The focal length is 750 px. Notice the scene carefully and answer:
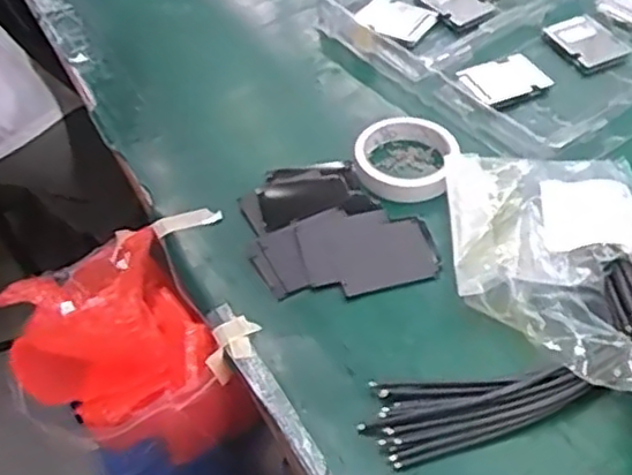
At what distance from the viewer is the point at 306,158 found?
72.3cm

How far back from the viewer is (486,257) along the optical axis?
0.567m

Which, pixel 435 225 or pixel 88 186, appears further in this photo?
pixel 88 186

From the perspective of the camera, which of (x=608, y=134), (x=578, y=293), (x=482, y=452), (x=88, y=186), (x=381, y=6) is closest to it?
(x=482, y=452)

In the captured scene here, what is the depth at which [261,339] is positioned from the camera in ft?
1.859

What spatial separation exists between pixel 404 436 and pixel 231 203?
269mm

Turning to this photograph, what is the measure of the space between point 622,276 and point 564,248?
4.5 centimetres

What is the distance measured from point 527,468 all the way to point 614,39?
50.0 centimetres

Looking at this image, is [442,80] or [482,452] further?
[442,80]

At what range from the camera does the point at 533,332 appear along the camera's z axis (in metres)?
0.541

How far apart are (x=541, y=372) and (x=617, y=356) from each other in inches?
2.08

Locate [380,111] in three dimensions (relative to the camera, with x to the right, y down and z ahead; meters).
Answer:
(0.063, -0.125, 0.743)

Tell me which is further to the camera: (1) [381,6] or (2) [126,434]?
(1) [381,6]

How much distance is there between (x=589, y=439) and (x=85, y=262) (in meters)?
0.424

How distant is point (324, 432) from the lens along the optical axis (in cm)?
51.0

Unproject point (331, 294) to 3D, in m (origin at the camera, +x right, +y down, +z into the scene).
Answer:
(0.012, 0.045, 0.594)

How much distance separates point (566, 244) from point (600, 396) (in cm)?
11.4

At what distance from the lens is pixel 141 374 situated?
565 millimetres

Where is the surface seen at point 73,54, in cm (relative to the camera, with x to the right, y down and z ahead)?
(-26.5, -20.0, 82.5)

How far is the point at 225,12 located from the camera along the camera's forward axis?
87.4 cm

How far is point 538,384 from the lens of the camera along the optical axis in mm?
510

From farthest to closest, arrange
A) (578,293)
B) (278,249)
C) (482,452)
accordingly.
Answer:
(278,249)
(578,293)
(482,452)

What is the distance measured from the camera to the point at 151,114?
0.735 meters
